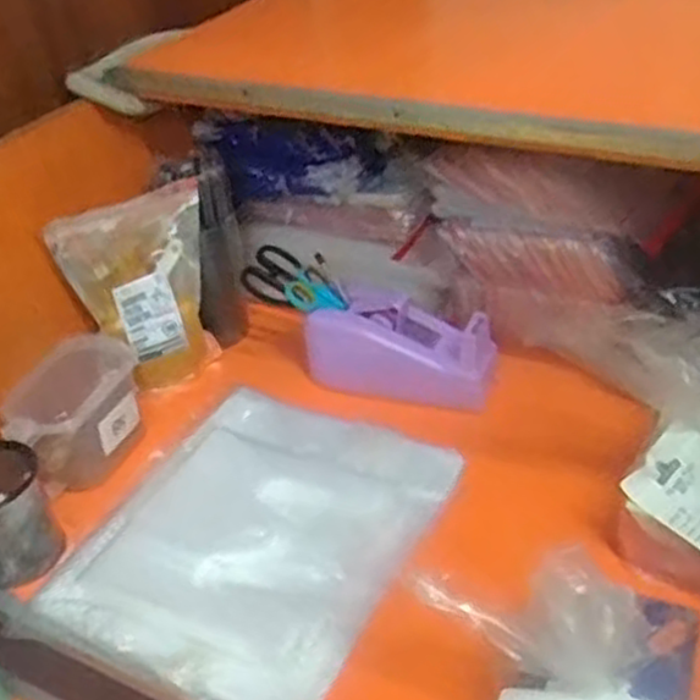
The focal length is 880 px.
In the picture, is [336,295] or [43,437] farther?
[336,295]

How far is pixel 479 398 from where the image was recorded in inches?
35.20

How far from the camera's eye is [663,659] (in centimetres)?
58.6

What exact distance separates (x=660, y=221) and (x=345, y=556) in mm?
410

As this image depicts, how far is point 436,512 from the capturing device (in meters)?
0.791

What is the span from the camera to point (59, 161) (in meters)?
0.849

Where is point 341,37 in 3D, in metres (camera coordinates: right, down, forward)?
(-0.011, -0.422, 1.198)

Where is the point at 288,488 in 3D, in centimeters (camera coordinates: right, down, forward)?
(-5.6, 12.6, 80.4)

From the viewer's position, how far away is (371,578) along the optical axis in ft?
2.416

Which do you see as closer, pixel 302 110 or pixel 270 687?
pixel 270 687

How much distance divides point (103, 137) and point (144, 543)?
399mm

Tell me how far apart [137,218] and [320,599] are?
0.435 m

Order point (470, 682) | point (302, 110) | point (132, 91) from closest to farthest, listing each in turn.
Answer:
1. point (470, 682)
2. point (302, 110)
3. point (132, 91)

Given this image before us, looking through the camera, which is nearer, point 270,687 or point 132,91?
point 270,687

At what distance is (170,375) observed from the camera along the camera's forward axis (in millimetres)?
974

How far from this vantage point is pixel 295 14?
3.775 ft

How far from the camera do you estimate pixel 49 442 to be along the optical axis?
83.2cm

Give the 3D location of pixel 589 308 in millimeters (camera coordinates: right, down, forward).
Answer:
(246, -43, 902)

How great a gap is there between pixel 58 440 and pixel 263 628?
28.8cm

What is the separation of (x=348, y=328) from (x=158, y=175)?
0.857 ft

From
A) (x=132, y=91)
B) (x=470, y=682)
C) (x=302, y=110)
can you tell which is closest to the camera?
(x=470, y=682)

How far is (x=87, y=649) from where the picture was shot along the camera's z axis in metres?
0.695

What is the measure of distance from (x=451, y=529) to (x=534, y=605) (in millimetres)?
222
